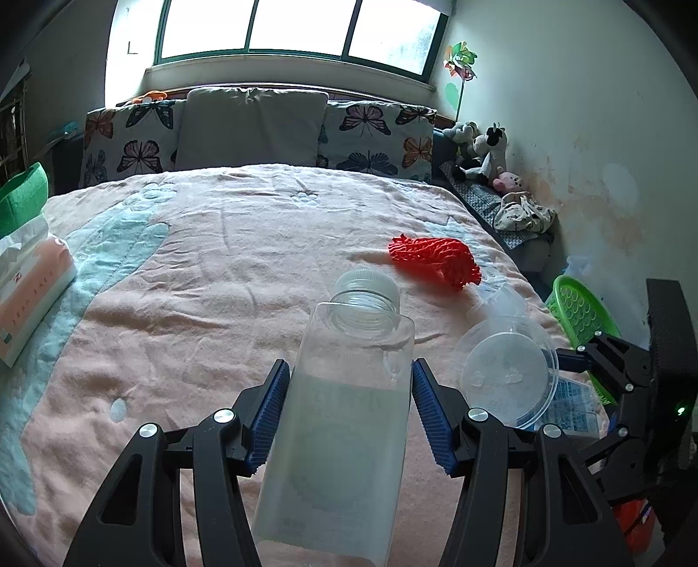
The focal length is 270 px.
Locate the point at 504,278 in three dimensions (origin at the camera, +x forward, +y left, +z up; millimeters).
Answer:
(347, -229, 26)

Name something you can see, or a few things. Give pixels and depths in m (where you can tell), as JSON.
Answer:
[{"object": "empty clear plastic bottle", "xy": [349, 393]}, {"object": "pink bed cover", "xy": [218, 284], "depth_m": 0.234}, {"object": "tissue pack", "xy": [31, 288]}]

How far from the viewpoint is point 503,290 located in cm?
28.4

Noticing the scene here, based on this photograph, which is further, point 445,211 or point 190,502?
point 445,211

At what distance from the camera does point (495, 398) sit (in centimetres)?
17.7

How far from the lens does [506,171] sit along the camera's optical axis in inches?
42.95

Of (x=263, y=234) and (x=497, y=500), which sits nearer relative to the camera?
(x=497, y=500)

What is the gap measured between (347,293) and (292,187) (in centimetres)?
32.3

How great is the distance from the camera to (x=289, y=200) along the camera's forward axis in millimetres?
367

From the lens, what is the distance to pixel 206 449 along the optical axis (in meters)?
0.06

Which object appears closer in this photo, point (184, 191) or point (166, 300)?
point (166, 300)

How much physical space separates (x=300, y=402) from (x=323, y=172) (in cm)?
45.5

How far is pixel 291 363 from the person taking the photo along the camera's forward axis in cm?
19.6

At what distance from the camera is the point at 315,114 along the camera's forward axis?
882 millimetres

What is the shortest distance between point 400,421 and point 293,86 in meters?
1.68

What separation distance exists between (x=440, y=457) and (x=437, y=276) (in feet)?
0.77

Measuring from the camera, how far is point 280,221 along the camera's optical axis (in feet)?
1.06

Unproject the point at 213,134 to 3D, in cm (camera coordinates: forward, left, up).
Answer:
(79.9, 51.7, 62.3)
